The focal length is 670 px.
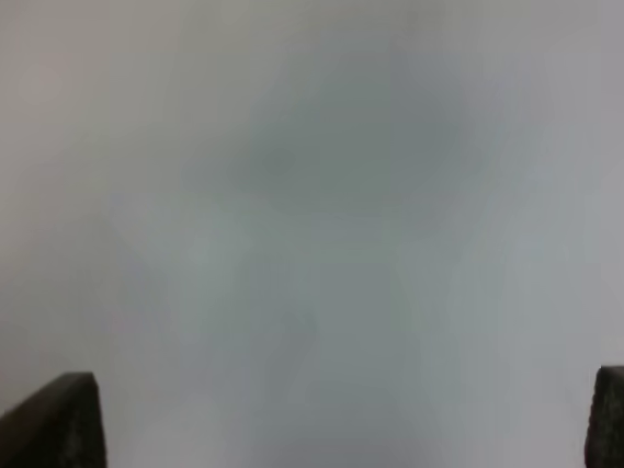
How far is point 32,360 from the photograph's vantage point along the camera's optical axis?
1.144 ft

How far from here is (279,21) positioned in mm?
420

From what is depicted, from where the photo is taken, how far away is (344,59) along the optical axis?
0.412m

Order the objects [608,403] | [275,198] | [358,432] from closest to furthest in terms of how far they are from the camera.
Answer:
1. [608,403]
2. [358,432]
3. [275,198]

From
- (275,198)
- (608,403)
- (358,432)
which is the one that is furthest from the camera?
(275,198)

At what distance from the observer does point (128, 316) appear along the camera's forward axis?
357 mm

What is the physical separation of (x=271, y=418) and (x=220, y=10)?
0.251 m

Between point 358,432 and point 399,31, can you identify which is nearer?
point 358,432

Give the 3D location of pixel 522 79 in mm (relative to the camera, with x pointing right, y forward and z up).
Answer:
(128, 407, 94)

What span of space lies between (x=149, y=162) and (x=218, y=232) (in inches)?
2.36

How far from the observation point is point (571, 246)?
14.63 inches

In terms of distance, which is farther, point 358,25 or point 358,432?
point 358,25

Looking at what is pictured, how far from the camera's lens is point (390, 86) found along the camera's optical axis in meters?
0.406

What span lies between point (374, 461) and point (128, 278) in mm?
161

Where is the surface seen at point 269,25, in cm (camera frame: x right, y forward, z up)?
(-2.6, 42.0, 12.9)

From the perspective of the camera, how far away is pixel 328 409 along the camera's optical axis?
1.113ft

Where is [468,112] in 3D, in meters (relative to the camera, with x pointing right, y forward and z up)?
(0.094, 0.400, 0.073)

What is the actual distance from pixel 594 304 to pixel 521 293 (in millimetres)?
39

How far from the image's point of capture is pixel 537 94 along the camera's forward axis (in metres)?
0.404

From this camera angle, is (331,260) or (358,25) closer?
(331,260)

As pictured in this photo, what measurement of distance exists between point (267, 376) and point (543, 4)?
28.6 cm

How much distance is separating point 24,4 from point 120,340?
224 millimetres

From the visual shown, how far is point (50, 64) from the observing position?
411 mm
